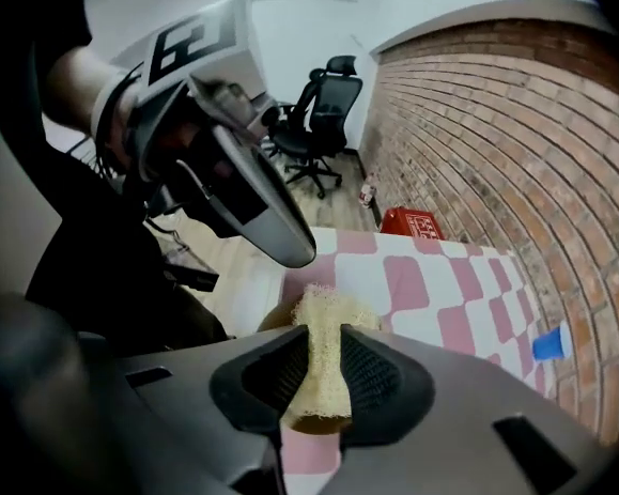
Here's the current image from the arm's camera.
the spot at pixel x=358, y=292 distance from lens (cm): 19.9
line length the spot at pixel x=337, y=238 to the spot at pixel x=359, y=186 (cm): 170.2
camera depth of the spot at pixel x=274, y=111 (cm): 11.0
